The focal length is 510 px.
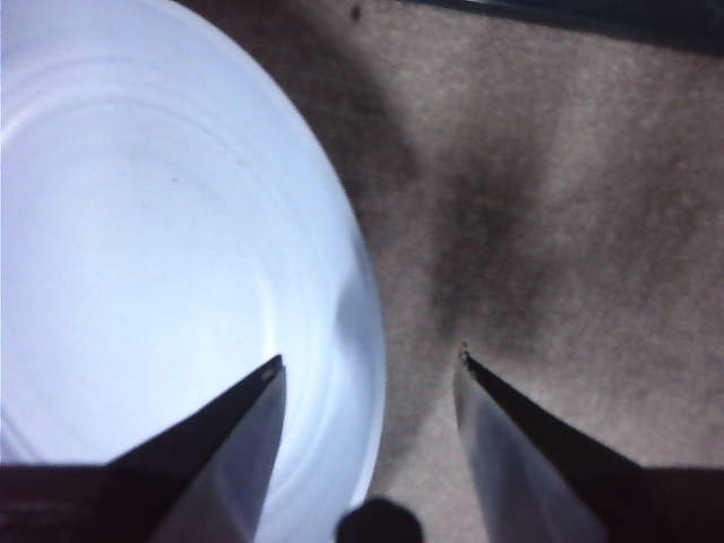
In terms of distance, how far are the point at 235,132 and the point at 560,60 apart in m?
0.09

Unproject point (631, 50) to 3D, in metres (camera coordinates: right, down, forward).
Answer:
(0.061, -0.051, 0.119)

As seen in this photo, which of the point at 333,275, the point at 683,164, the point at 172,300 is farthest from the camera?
the point at 172,300

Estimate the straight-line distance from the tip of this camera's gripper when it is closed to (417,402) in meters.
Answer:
0.03

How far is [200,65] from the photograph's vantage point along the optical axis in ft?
0.46

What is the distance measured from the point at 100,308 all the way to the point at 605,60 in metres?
0.17

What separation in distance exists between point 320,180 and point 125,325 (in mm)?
89

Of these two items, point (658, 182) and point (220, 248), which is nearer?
point (658, 182)

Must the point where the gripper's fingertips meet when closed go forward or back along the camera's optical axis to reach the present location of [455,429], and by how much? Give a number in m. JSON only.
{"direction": "forward", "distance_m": 0.024}

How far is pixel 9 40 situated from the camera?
15.7 cm

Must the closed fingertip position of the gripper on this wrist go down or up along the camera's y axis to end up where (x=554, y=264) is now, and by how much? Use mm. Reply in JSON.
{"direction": "up", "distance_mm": 31}

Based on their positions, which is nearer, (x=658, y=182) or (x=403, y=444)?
(x=658, y=182)

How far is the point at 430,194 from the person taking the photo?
0.14 metres

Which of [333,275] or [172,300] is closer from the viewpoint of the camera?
[333,275]

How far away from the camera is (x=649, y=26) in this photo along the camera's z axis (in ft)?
0.37

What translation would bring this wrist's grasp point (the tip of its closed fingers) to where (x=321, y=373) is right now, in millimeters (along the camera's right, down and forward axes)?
(-15, 1, 26)

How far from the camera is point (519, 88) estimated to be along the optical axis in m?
0.13

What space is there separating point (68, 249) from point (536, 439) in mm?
162

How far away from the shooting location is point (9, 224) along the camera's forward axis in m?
0.18

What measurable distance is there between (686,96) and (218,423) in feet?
0.40

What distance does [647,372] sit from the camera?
0.425 feet

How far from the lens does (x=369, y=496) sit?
160 mm

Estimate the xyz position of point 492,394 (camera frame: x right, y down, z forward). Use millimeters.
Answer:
(25, 26, 106)

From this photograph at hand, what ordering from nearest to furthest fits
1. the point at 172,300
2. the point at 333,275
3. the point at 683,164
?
1. the point at 683,164
2. the point at 333,275
3. the point at 172,300

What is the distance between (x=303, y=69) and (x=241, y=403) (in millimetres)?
93

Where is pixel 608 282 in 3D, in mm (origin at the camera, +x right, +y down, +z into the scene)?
(60, 3, 129)

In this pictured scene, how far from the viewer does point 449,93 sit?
0.13 meters
